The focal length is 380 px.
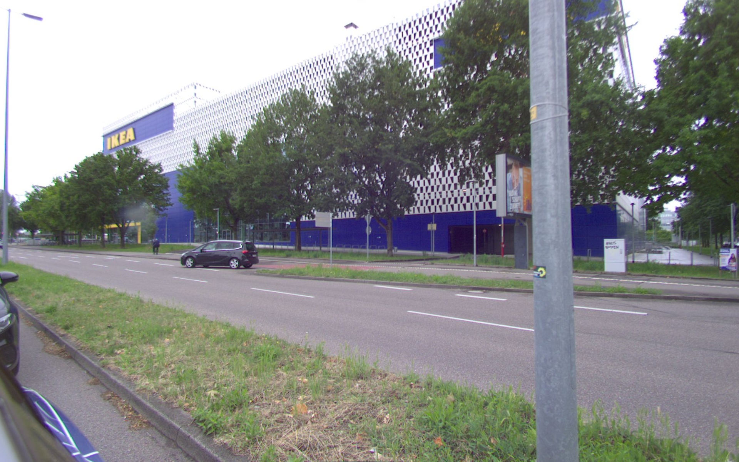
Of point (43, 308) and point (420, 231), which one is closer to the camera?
point (43, 308)

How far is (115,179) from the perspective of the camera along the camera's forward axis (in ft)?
195

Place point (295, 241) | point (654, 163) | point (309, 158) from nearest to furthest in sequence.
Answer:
point (654, 163) → point (309, 158) → point (295, 241)

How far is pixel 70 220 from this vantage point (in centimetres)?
6028

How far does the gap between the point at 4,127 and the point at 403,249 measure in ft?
120

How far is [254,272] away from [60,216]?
65516 mm

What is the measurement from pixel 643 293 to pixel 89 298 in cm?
1441

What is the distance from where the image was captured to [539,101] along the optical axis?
2003 millimetres

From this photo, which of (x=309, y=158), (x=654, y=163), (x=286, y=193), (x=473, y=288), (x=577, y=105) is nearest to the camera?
(x=577, y=105)

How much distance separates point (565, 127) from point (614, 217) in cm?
3782

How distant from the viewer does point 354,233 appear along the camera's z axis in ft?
168

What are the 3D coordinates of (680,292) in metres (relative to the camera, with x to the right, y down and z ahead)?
(9.26, 1.78, 11.23)

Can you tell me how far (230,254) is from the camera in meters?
22.0

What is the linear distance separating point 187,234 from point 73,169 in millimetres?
26008

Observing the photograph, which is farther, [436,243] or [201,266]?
[436,243]

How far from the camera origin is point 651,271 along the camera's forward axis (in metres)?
16.8

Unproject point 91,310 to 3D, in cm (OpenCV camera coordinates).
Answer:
(-515, 147, 724)

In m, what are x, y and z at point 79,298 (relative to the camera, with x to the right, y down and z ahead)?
(-6.07, 1.44, 8.21)

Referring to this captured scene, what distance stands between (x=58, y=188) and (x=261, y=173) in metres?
65.5

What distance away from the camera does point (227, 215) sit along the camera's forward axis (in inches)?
1854

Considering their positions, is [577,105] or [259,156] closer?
[577,105]

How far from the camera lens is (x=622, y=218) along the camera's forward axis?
37.4m

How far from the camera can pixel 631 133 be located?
64.3 ft
